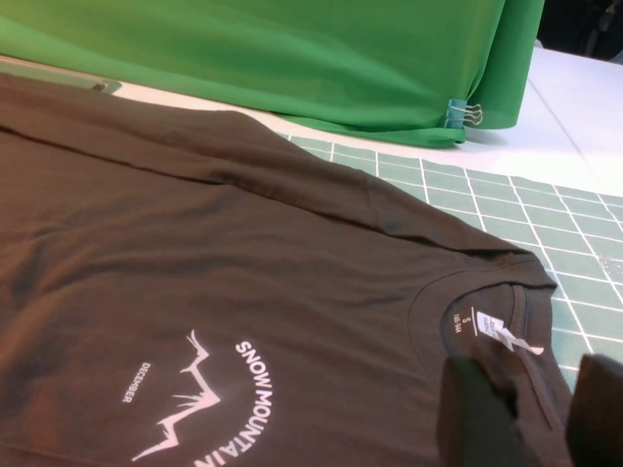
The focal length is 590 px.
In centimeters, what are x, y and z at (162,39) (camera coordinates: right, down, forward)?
(-16.3, -21.2, 65.1)

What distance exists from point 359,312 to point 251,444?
13.0 cm

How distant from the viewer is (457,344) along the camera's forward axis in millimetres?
382

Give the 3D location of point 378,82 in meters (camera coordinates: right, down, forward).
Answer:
(0.073, -0.166, 0.649)

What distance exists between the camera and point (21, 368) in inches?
11.85

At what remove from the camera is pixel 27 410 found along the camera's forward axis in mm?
281

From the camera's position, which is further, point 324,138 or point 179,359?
point 324,138

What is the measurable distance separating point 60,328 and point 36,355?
0.074 feet

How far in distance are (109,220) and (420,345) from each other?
0.778ft

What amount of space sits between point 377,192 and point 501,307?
15.6cm

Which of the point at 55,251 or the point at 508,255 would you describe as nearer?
the point at 55,251

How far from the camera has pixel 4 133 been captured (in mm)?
514

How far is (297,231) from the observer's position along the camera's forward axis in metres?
0.467

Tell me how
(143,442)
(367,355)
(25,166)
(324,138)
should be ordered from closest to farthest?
(143,442)
(367,355)
(25,166)
(324,138)

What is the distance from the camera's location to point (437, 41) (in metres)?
0.616

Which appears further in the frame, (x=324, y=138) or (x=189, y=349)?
(x=324, y=138)

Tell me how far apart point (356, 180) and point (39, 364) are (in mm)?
307

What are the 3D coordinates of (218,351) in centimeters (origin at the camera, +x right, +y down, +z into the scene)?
(-5.3, 6.8, 33.7)

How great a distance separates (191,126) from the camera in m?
0.556

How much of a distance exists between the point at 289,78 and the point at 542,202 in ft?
0.996

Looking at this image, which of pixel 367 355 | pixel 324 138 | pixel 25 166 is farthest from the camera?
pixel 324 138

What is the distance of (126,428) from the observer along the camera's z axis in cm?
28.3

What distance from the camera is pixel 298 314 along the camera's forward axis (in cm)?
37.8
